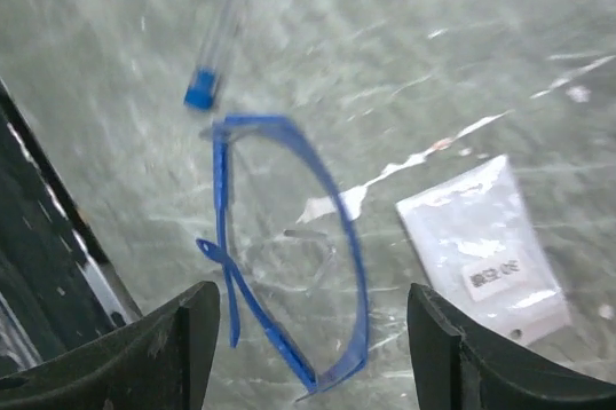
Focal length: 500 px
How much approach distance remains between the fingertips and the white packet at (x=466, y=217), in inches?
About 3.4 inches, forward only.
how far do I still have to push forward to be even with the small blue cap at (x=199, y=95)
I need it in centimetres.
Estimated 12.6 centimetres.
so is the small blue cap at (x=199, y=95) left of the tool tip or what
Yes.
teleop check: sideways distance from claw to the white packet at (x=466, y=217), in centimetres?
Maybe 7.3 centimetres to the right.
